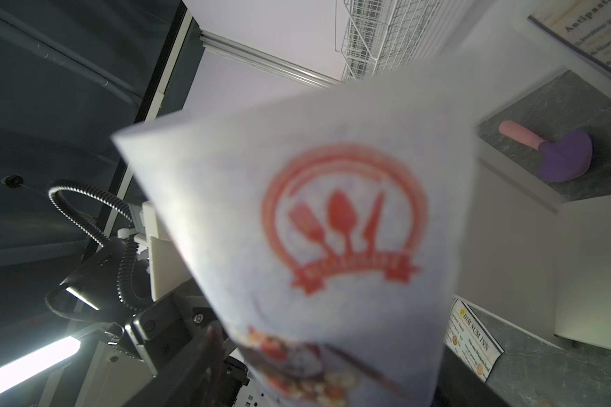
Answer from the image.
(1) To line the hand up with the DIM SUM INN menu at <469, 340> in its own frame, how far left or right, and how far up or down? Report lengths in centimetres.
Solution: 26.0 to the right, then 28.2 down
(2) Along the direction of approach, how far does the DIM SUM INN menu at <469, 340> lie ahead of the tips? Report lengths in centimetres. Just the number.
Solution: 19.7
